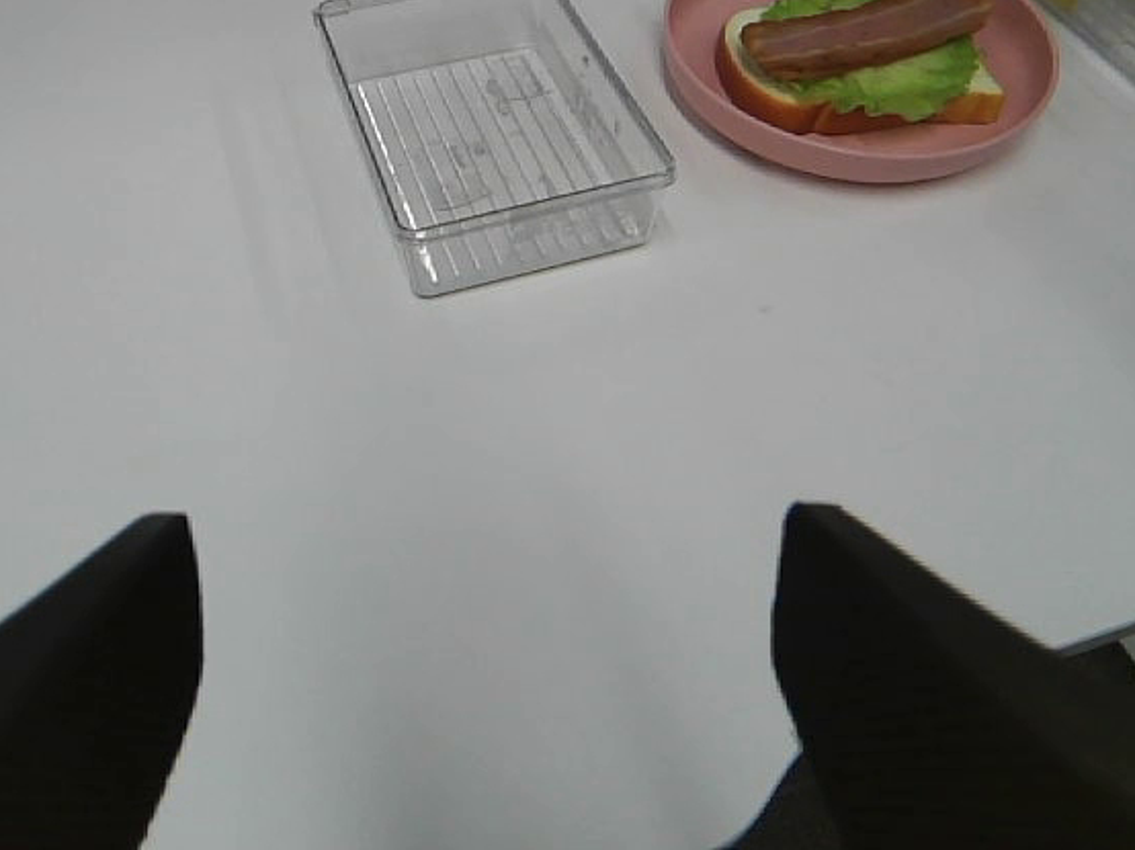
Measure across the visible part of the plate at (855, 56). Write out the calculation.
Real span ≈ 20.5 cm
Edges: (664, 56), (1058, 56)
Apparent span = 1058 - 664 = 394 px
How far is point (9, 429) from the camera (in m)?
0.427
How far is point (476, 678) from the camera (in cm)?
35.7
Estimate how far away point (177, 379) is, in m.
0.443
